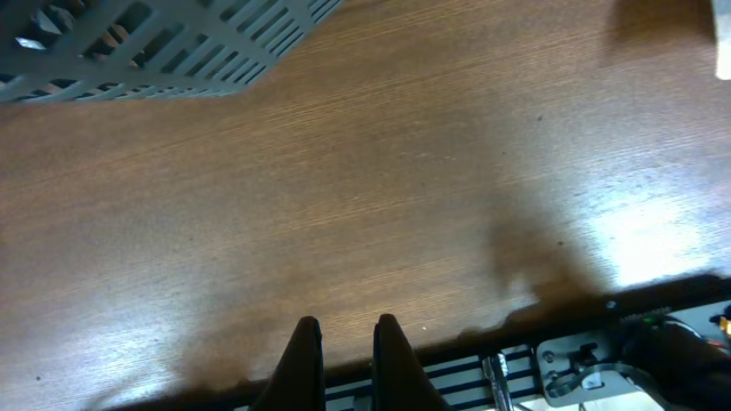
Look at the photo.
Question: From where this photo was taken, how far away is the point at (434, 130)? No need to be exact.
Answer: 13 inches.

Question: Give me the depth of the point at (101, 223). No need to be exact.
Answer: 14 inches.

Question: The point at (434, 130) and the point at (346, 274): distance? No need to be exact.
Answer: 6 inches.

Question: camera to the point at (346, 274) distance pls
No need to be exact.
Answer: 14 inches.

Question: What's the length of the vector from the point at (101, 223) to the point at (344, 70)? No need to be exact.
Answer: 11 inches.

Question: Calculate the distance from the point at (432, 202) to the point at (387, 106). No need to be exact.
Answer: 4 inches.

Question: How far away does the point at (344, 70) sit from the point where this was shot? No need to be exact.
Answer: 13 inches.

Question: How far is the point at (387, 106) from where the picture was taken? No need to be exact.
Answer: 13 inches.

